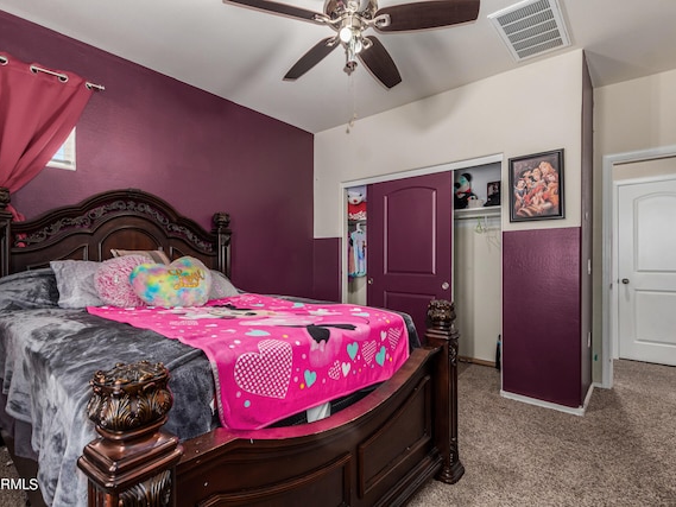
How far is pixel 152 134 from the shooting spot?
2943 mm

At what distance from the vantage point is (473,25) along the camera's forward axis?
239 centimetres

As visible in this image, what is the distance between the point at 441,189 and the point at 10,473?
3.50m

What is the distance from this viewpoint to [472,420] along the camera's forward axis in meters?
2.50

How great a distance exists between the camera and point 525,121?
289 centimetres

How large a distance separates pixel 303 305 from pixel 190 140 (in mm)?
1970

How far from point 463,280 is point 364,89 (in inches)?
86.6

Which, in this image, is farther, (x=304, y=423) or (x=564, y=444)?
(x=564, y=444)

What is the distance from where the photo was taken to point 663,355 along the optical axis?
3839mm

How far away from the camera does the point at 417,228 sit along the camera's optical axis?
3579 mm

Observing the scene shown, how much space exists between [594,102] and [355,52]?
2536 mm

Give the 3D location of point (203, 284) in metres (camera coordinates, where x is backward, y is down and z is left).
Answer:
(-2.23, 0.19, 0.82)

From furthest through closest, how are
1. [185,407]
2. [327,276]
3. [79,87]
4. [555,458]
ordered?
[327,276] → [79,87] → [555,458] → [185,407]

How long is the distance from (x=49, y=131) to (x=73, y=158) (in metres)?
0.23

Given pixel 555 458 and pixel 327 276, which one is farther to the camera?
pixel 327 276

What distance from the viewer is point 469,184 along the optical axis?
388 centimetres

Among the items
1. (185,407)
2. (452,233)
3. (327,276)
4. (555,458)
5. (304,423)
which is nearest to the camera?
(185,407)

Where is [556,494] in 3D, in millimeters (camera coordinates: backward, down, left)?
(-1710, 1118, -1014)

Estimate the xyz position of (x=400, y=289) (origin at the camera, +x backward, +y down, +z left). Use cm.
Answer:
(-372, 36, -64)

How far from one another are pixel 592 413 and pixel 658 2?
2650mm

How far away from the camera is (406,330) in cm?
176

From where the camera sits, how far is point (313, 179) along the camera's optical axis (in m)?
4.40

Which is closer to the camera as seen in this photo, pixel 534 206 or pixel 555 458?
pixel 555 458
